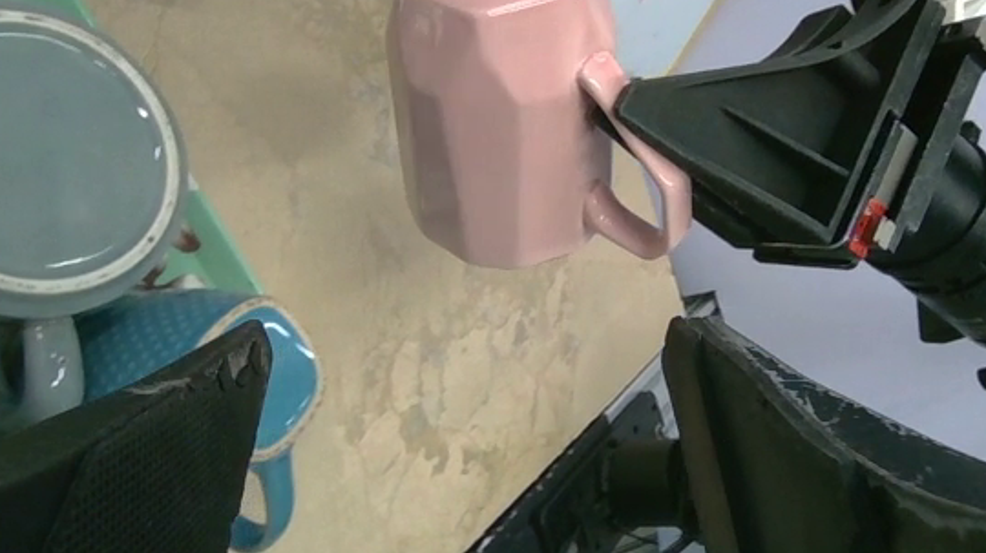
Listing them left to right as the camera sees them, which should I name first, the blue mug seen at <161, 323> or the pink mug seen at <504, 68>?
the blue mug
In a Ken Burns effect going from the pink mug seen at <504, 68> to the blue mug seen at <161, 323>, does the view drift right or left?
left
